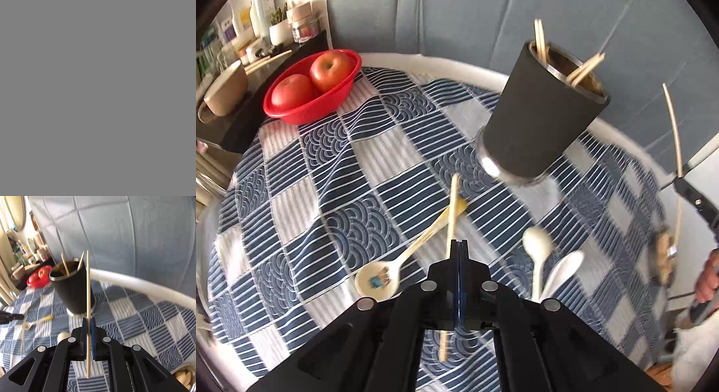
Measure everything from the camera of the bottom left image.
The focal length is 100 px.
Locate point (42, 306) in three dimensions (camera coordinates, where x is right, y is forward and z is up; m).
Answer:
(-0.250, 0.387, -0.056)

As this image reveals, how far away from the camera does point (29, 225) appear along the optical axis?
46.1 centimetres

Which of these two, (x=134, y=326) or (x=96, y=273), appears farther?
(x=96, y=273)

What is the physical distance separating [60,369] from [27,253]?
0.994 metres

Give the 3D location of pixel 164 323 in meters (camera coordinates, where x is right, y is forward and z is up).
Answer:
(0.210, 0.244, -0.089)

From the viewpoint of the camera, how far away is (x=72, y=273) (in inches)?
8.78

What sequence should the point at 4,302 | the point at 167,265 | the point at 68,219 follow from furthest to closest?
the point at 4,302, the point at 68,219, the point at 167,265

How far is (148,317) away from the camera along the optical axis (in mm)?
272

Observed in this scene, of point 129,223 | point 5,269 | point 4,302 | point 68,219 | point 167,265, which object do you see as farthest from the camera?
point 4,302

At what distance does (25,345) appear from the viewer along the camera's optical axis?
0.833 ft

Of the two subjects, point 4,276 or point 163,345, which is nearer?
point 163,345

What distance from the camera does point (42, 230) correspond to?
1.538 ft

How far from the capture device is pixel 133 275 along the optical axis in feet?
1.279

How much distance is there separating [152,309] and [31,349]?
439 millimetres

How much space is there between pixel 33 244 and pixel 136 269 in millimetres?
786

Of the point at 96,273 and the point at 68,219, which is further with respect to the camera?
the point at 96,273

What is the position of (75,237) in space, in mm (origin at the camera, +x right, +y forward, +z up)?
(-100, 399, 270)

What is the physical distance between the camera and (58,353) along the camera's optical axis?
0.189ft

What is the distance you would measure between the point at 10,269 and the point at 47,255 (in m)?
0.664

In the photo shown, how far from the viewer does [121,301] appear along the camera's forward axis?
336mm

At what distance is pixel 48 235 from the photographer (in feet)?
1.587

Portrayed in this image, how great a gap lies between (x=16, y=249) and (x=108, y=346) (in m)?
1.177

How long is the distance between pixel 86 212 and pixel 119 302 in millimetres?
363
